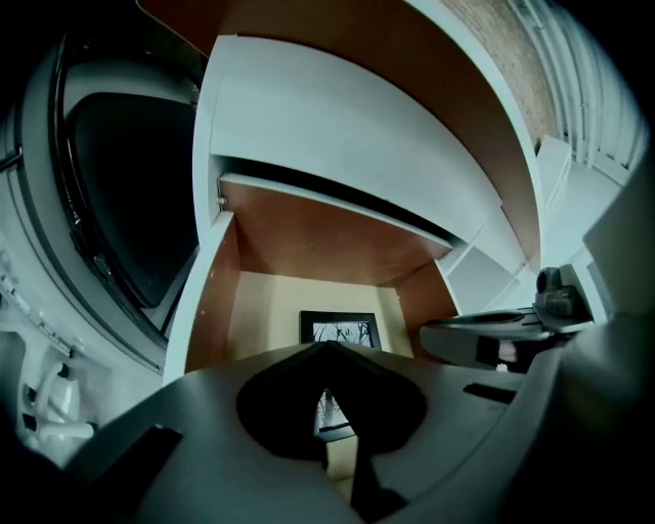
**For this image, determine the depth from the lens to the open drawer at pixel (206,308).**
Maybe 85 millimeters.

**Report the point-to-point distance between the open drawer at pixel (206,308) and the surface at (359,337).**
About 175 millimeters, straight-line.

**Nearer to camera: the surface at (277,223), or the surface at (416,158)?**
The surface at (416,158) is in front.

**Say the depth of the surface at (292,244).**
I'd say 160 millimeters.

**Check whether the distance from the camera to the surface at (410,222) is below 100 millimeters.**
Nope.

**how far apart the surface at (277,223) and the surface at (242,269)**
Around 95 millimeters, point to point.

